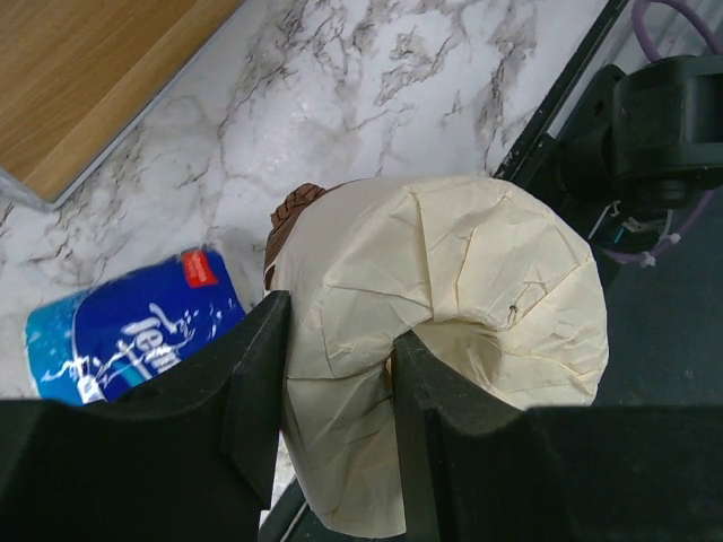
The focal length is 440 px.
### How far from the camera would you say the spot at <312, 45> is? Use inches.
About 13.7 inches.

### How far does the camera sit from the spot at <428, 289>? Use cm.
About 11.5 centimetres.

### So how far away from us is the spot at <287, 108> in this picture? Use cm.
About 34.3 centimetres.

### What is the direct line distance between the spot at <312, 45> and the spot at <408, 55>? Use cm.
About 7.9 centimetres.

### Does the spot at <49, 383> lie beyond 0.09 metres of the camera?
Yes.

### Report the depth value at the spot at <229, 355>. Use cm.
About 9.1 centimetres.

